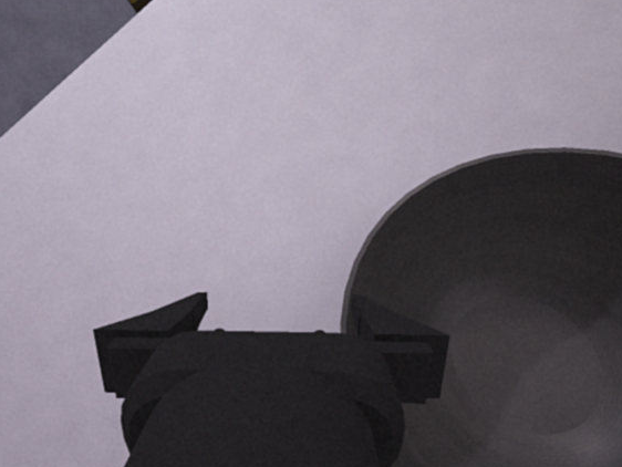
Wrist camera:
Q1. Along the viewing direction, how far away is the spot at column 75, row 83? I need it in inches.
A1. Looks like 22.4 in.

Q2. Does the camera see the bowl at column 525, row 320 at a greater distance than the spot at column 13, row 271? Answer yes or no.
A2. no

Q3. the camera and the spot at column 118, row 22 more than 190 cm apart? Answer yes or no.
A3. no

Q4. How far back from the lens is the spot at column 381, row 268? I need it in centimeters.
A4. The spot at column 381, row 268 sits about 21.1 cm away.

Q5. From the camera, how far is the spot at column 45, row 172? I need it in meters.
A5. Its depth is about 0.470 m.

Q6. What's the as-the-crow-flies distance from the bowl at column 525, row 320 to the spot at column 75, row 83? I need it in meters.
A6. 0.732 m

